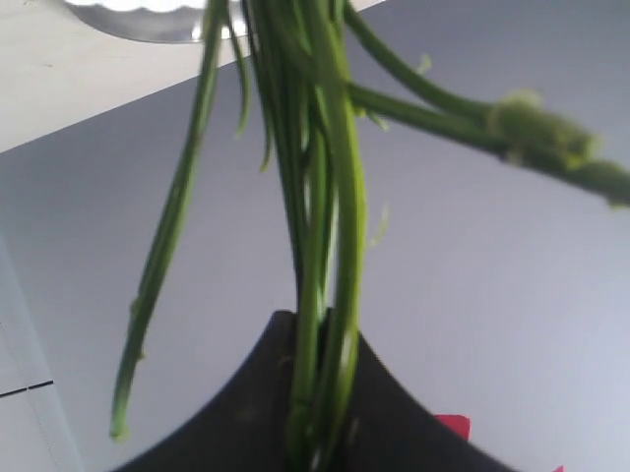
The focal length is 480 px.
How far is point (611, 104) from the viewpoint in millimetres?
702

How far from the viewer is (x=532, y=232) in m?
0.751

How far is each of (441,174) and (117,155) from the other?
1.739 feet

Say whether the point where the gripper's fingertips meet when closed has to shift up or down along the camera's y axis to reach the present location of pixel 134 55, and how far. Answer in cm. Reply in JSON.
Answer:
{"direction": "up", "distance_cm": 17.7}

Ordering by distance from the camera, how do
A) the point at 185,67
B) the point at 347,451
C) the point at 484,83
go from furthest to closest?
the point at 484,83
the point at 185,67
the point at 347,451

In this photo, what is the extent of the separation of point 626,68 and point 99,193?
833 mm

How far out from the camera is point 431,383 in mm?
804

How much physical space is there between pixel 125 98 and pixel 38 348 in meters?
0.567

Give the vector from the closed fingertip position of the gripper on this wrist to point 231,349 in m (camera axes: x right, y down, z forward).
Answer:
(-0.141, 0.198, 0.722)

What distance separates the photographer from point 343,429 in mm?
70

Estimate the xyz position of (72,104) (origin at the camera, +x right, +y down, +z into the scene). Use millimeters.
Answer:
(-255, -119, 518)

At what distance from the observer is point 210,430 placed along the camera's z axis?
2.69 inches

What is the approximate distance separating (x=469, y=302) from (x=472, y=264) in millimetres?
63

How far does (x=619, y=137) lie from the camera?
70.5 centimetres

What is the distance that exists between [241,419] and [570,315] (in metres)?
0.805

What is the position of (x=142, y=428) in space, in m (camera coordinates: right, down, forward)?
(-0.310, 0.383, 0.886)

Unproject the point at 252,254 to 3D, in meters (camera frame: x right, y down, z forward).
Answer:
(-0.103, 0.063, 0.814)

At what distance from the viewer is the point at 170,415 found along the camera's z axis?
876 millimetres

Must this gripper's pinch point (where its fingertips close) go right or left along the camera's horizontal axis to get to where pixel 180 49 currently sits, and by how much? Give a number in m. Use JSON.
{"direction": "left", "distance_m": 0.127}

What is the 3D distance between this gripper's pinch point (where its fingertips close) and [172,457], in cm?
6.2

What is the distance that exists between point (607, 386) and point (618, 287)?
15.9cm

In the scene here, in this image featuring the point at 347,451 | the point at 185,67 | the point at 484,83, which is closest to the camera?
the point at 347,451

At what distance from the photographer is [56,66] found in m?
0.406

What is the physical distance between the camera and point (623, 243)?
730 millimetres

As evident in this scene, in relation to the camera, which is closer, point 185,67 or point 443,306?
point 185,67

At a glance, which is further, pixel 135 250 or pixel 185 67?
pixel 135 250

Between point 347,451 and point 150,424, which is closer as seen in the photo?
point 347,451
